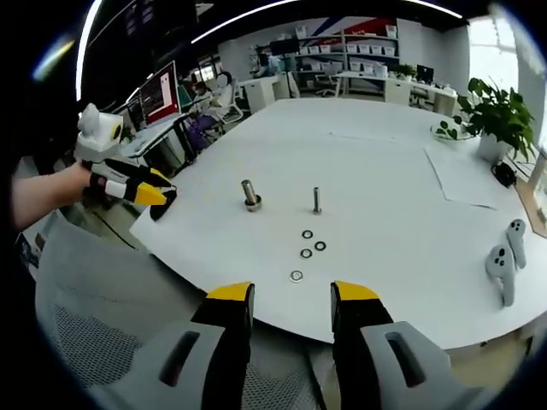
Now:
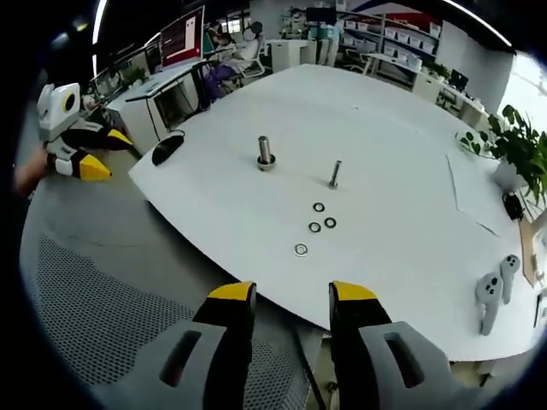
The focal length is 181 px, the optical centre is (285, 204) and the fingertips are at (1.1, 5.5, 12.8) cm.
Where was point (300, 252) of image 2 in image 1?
[296, 278]
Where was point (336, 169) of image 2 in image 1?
[316, 195]
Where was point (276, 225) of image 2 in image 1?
[270, 258]
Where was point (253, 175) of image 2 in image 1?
[242, 217]
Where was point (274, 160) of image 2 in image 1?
[260, 199]
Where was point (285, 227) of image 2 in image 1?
[278, 259]
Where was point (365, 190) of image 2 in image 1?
[349, 209]
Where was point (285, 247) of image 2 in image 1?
[281, 276]
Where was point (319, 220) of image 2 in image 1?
[309, 246]
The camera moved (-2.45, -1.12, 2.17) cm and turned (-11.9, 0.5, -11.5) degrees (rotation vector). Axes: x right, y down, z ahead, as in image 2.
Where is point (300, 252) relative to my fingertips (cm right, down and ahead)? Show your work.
Match in image 1: (296, 278)
Lens distortion: small
Corrected for the turn = (296, 278) rotated by (11.9, -0.5, 11.5) degrees = (283, 238)
Parallax in x = 283 - 300 = -17 px
Pixels from centre = 283 - 285 = -2 px
Depth = (focal length * move right - pixels from centre * move ahead) / parallax = (181 * (-2.45) - (-2) * 2.17) / (-17) = (-443.45 - (-4.34)) / (-17) = -439.11 / (-17) = 25.8 cm
Right of the camera ~ 2.2 cm
Down from the camera ~ 7.1 cm
From the fingertips = (right, down, depth) - fingertips = (2.2, 7.1, 25.8) - (1.1, 5.5, 12.8) = (1.1, 1.6, 13.0) cm
Would closing now pinch that exact spot? no
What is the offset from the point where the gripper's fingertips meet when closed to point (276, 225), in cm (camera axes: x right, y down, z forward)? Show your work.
Match in image 1: (270, 258)
Lens distortion: too large to triangulate
Estimated depth ~ 28.0 cm
Right of the camera = (x - centre x) * depth / focal length = (276 - 285) * 28.0 / 181 = -1.4 cm
Down from the camera = (y - centre y) * depth / focal length = (225 - 204) * 28.0 / 181 = 3.2 cm
From the fingertips = (right, down, depth) - fingertips = (-1.4, 3.2, 28.0) - (1.1, 5.5, 12.8) = (-2.5, -2.3, 15.2) cm
Would closing now pinch that exact spot? no
